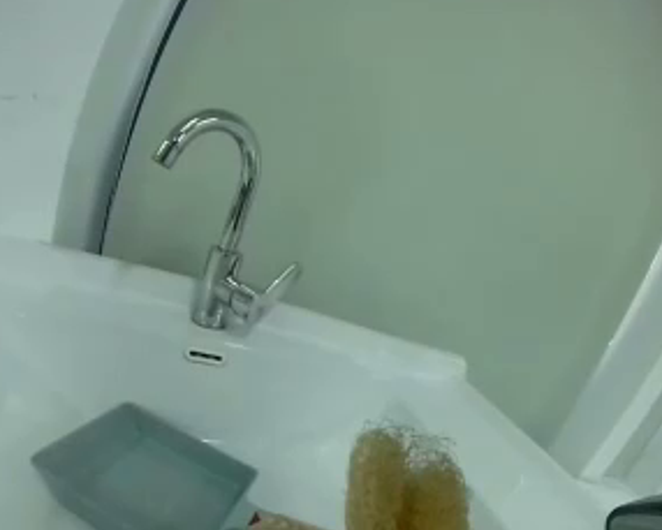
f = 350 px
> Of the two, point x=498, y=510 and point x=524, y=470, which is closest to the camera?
Point x=498, y=510.
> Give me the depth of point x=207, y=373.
43.8 cm.
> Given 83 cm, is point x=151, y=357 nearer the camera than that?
Yes.
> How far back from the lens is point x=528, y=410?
102.7 cm.
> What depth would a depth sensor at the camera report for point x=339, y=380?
49.8 cm.
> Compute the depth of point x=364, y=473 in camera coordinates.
9.4 cm.
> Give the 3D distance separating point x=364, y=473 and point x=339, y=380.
41.8 cm.
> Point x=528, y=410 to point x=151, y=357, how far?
116.8 cm.
